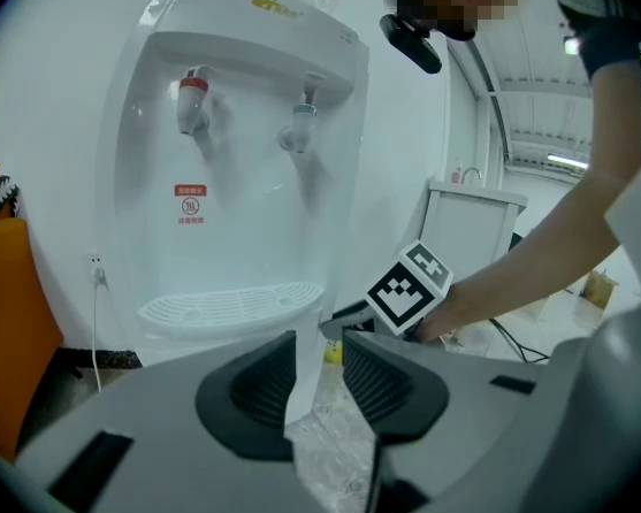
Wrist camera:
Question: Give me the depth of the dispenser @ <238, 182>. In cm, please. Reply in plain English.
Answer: Seen from the camera, the dispenser @ <238, 182> lies at a depth of 17.4 centimetres.

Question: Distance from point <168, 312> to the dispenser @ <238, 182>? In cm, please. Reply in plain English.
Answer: The Euclidean distance from the dispenser @ <238, 182> to point <168, 312> measures 16.4 centimetres.

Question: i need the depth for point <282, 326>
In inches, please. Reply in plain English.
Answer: Point <282, 326> has a depth from the camera of 8.9 inches.

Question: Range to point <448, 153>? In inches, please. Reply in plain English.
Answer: The depth of point <448, 153> is 34.8 inches.

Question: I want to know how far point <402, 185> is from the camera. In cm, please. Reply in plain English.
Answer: The estimated depth of point <402, 185> from the camera is 71.1 centimetres.

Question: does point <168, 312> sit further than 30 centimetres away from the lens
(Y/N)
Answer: N

